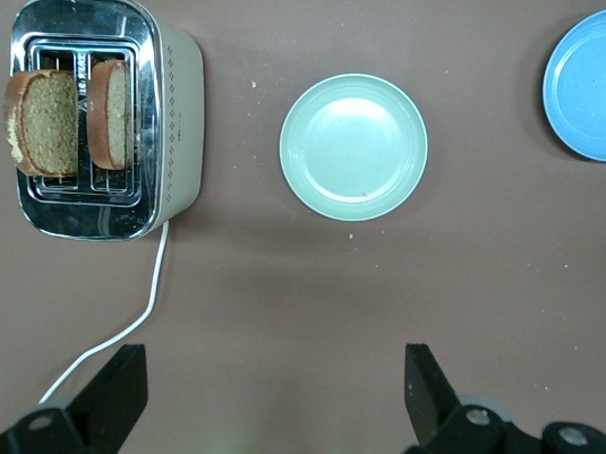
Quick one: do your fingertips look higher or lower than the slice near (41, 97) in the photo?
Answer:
lower
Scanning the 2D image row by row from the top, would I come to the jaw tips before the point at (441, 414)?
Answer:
yes
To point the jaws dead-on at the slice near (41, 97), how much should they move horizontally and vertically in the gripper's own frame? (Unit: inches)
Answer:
left: 9.5 in / up: 4.9 in
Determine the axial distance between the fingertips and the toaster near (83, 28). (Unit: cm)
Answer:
27.6 cm
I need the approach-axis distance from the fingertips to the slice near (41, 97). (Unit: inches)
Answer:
10.3 in
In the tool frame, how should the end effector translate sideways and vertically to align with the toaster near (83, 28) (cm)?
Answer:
left: 20.5 cm / up: 19.2 cm
